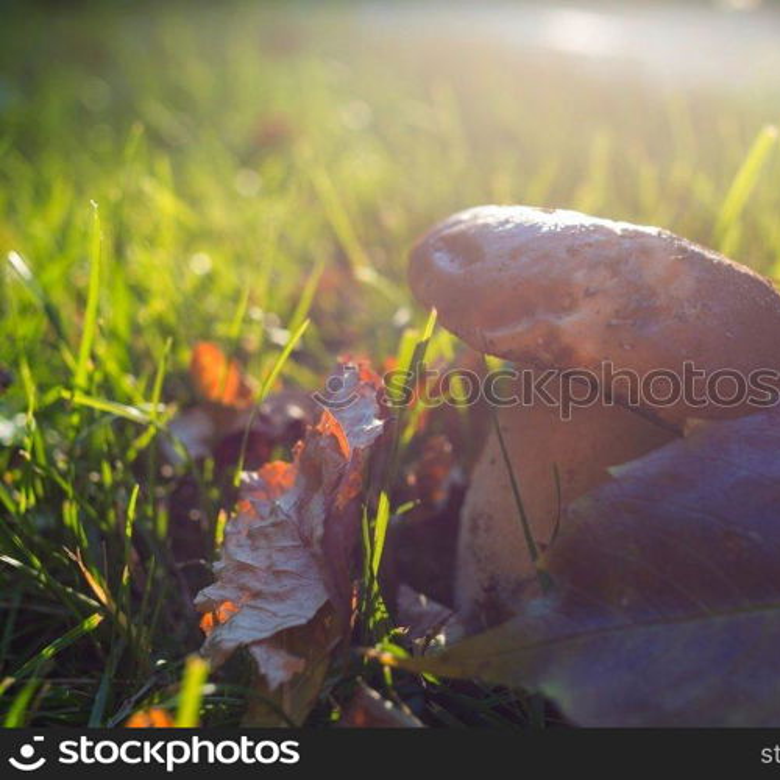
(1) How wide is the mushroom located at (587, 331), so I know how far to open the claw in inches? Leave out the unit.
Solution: 4.0
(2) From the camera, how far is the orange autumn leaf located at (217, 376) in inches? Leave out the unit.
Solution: 18.0
